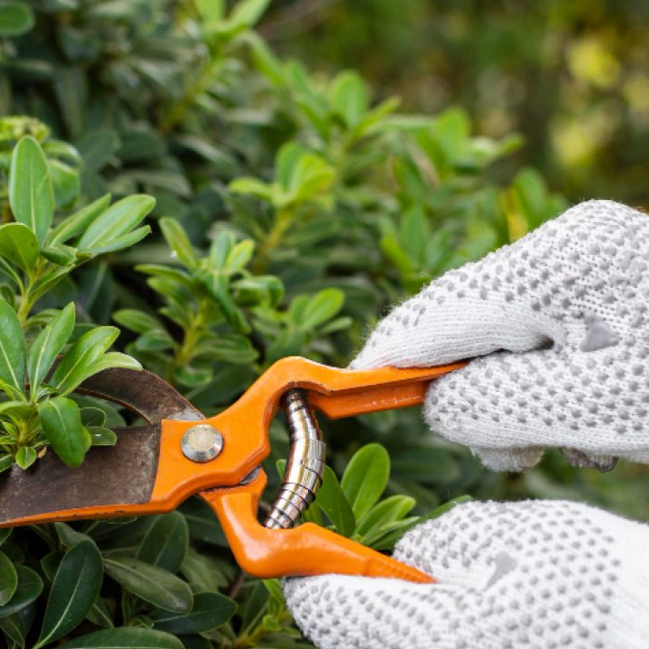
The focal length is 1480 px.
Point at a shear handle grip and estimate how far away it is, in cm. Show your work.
Pixel: (294, 542)
Edges: (201, 496), (430, 582)
Size in pixels = √((430 - 201)² + (582 - 496)²) = 245 px
Physical size ≈ 8.2 cm
Depth = focal length · physical size / size in pixels = 1480 · 8.2 / 245 = 49.5 cm
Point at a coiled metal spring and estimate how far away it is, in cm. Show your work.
Pixel: (299, 463)
Edges: (288, 527), (304, 394)
Size in pixels = √((304 - 288)² + (527 - 394)²) = 134 px
Physical size ≈ 4.6 cm
Depth = focal length · physical size / size in pixels = 1480 · 4.6 / 134 = 50.8 cm
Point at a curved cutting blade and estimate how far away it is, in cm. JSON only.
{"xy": [99, 469], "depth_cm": 51.4}
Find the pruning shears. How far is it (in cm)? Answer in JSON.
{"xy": [214, 466], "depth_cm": 51.8}
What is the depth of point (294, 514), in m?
0.507
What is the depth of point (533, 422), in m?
0.516
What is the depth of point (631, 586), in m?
0.472
